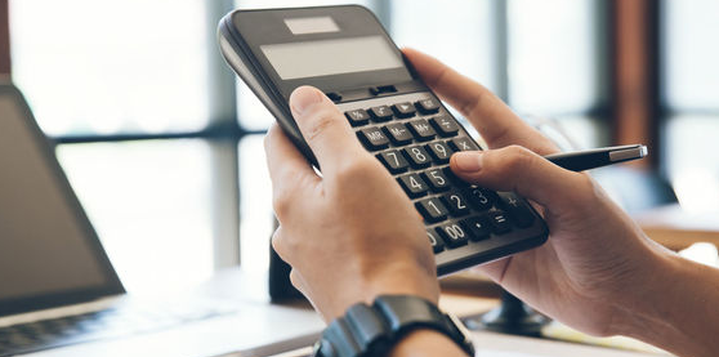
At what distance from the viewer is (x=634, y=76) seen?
421 centimetres

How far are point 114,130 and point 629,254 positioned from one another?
1.91 metres

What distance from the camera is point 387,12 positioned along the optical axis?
10.4 ft

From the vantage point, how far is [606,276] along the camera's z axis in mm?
687

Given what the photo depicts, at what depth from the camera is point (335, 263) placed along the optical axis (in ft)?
1.67

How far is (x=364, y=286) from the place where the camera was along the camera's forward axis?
50cm

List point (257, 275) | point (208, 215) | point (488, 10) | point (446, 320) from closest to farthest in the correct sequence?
point (446, 320), point (257, 275), point (208, 215), point (488, 10)

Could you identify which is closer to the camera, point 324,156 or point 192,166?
point 324,156

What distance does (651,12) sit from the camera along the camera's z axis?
4243mm

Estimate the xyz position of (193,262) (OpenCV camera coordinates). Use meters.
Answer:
(-0.50, 0.25, 2.62)

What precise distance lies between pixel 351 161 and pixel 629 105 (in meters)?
3.93

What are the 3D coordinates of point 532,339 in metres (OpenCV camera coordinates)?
(0.16, 0.15, 0.83)

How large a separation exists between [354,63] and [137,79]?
1.86 metres

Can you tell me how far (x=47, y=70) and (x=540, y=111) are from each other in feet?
7.35

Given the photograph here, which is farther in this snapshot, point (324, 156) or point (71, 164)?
point (71, 164)

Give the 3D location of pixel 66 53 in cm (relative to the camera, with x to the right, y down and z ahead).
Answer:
(-77, -33, 228)

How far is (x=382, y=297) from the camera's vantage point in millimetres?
486

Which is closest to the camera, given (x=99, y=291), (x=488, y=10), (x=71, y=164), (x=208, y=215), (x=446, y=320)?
(x=446, y=320)

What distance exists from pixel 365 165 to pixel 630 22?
4023 mm

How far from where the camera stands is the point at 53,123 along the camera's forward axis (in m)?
2.22

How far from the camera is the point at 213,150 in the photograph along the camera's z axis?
104 inches

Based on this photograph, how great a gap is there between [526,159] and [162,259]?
209 centimetres

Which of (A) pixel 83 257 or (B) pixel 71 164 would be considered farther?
(B) pixel 71 164
